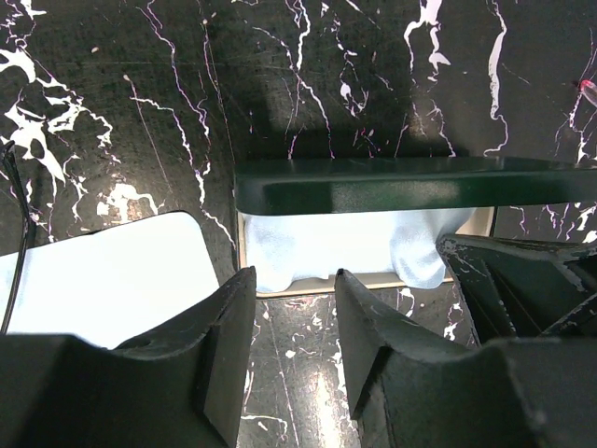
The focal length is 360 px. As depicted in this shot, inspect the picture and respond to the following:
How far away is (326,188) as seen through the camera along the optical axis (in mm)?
130

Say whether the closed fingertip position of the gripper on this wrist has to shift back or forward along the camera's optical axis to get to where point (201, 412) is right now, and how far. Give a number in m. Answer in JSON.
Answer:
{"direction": "back", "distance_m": 0.086}

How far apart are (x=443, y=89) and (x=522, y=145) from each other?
0.230ft

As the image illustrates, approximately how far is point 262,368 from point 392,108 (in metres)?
0.19

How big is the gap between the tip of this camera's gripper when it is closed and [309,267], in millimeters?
78

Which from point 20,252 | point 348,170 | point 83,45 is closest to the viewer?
point 348,170

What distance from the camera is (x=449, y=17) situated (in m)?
0.20

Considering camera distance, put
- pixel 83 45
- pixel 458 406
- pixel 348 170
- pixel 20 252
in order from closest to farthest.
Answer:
1. pixel 458 406
2. pixel 348 170
3. pixel 83 45
4. pixel 20 252

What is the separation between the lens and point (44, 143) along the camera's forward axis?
7.17 inches

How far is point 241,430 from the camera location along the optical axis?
0.869 ft

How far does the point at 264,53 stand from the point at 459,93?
11.7 cm

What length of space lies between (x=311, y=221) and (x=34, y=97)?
15.3 centimetres

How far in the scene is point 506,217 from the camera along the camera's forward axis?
0.819 ft

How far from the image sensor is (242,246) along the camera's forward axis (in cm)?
21.5

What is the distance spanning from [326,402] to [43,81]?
266 millimetres

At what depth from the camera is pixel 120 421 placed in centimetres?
4.2

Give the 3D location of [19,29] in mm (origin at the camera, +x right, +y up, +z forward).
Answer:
(-129, 91, 166)

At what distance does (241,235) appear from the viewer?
21.1 centimetres

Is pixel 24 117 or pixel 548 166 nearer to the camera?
pixel 548 166

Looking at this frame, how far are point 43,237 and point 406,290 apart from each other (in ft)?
0.74

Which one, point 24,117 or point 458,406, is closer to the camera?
point 458,406

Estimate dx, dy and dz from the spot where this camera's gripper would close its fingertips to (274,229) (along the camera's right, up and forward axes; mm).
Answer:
(-12, 18, 59)

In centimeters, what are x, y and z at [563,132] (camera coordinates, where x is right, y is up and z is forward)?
(17.3, 6.3, 23.6)

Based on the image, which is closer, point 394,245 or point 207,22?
point 207,22

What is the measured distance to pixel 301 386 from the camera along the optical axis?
0.26m

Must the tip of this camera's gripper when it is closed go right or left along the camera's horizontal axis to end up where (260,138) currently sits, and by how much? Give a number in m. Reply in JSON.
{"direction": "left", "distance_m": 0.020}

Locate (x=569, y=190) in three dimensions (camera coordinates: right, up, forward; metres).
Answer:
(0.113, 0.015, 0.150)
